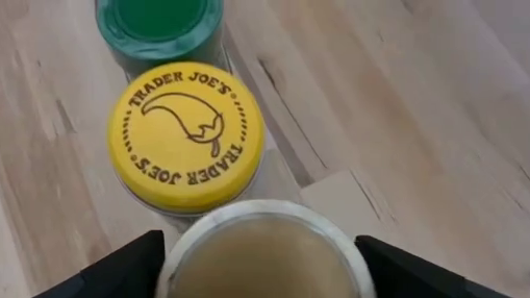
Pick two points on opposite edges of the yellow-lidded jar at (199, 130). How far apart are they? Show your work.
Actual size ~ 4.6 cm
Edge pixels: (118, 171), (255, 103)
Size in the image = sqrt((255 - 118)**2 + (171 - 103)**2) = 153 px
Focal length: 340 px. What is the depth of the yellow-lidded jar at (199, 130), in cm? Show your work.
Depth = focal length * actual size / size in the image = 340 * 4.6 / 153 = 10.2 cm
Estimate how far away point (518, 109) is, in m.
0.221
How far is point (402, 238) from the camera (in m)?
0.201
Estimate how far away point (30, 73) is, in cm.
23.2
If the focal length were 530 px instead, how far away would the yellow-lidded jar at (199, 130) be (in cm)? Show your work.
Depth = focal length * actual size / size in the image = 530 * 4.6 / 153 = 15.9 cm
